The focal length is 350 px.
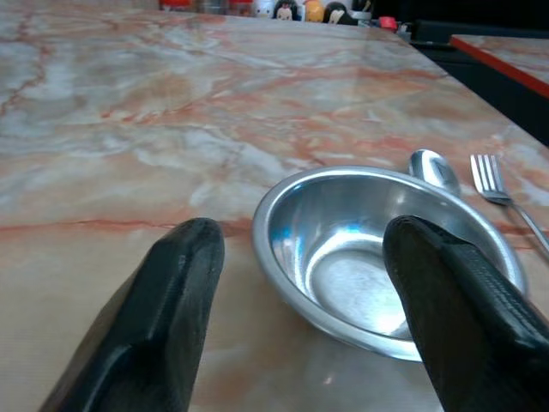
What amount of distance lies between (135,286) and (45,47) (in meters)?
0.60

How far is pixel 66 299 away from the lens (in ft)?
0.57

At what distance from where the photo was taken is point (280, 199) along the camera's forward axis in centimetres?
18.2

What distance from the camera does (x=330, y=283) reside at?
0.613 ft

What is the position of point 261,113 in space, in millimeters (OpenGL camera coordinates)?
(-16, 98, -369)

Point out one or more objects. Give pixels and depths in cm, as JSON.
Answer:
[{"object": "steel bowl", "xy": [350, 275], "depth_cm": 19.2}]

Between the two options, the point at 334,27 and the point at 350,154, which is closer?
the point at 350,154

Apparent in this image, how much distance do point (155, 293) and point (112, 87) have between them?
16.11 inches

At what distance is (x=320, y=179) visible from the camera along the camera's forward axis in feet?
0.64

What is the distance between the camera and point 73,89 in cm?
38.9

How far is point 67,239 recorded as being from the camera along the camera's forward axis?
0.21 meters

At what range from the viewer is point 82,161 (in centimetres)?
27.5

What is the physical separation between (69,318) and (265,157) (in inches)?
7.30

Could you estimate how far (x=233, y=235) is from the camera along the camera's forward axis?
0.22 meters

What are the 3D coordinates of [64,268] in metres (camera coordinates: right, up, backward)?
(-0.116, -0.034, -0.190)

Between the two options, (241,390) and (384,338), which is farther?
(241,390)

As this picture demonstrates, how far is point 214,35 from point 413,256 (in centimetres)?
65.8

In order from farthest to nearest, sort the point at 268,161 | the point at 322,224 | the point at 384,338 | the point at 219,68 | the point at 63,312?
the point at 219,68, the point at 268,161, the point at 322,224, the point at 63,312, the point at 384,338
